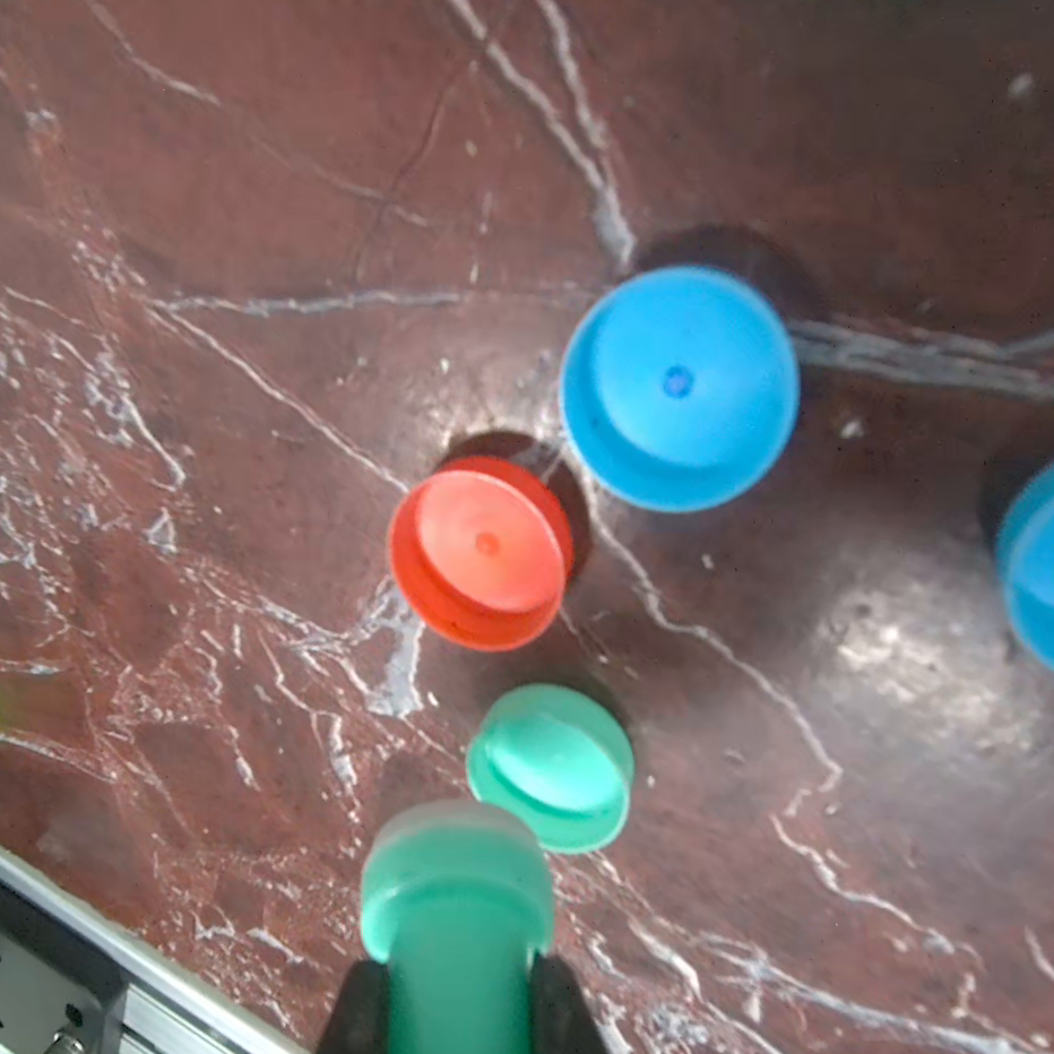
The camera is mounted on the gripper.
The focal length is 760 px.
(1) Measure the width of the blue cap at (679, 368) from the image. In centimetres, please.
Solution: That'd be about 2.7 cm.
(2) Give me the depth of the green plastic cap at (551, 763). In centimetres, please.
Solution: Maybe 12.5 cm.
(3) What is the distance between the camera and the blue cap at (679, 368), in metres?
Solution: It's roughly 0.092 m from the lens.
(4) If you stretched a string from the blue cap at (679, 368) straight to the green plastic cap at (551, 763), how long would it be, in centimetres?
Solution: Straight line: 6.3 cm.
